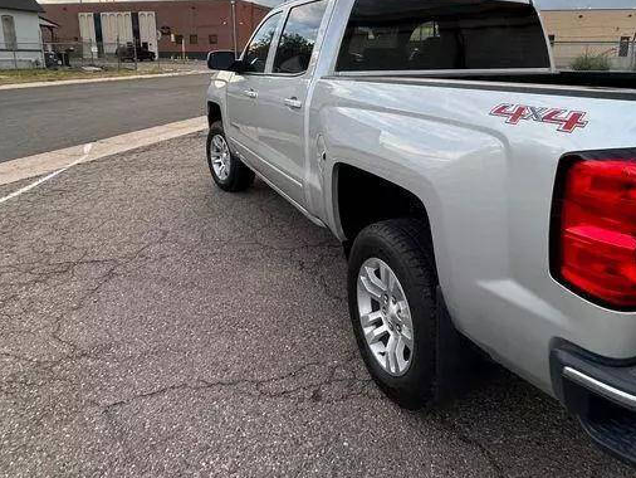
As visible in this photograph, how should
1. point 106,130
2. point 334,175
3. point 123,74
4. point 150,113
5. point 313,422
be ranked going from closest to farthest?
point 313,422 < point 334,175 < point 106,130 < point 150,113 < point 123,74

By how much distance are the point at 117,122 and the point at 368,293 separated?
10.7 metres

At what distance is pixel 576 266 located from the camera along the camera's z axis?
1490 mm

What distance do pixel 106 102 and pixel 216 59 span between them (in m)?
12.7

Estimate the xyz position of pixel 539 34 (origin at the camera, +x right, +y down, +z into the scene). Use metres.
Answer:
(1.73, -1.59, 3.77)

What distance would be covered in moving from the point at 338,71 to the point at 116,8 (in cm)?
8316

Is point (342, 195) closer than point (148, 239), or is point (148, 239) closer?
point (342, 195)

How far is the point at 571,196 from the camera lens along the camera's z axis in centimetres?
144

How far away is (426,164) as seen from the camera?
1998mm

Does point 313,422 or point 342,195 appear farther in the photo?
point 342,195

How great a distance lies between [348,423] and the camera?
248cm

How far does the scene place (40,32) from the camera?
38.7m

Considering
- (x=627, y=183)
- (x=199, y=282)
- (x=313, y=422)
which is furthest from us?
(x=199, y=282)

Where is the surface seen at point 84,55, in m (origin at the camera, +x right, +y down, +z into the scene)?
(-19.51, -15.64, 44.08)

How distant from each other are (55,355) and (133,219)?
233cm

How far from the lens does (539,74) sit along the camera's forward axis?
128 inches

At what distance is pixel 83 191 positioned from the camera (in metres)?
6.24

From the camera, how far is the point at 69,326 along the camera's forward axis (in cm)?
340

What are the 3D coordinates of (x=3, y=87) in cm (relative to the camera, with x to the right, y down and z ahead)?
(-1246, -617, 2128)

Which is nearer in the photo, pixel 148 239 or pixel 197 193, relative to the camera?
pixel 148 239

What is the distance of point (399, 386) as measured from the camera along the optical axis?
2.44 metres

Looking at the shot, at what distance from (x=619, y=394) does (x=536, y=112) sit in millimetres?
824

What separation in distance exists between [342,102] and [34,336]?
226cm
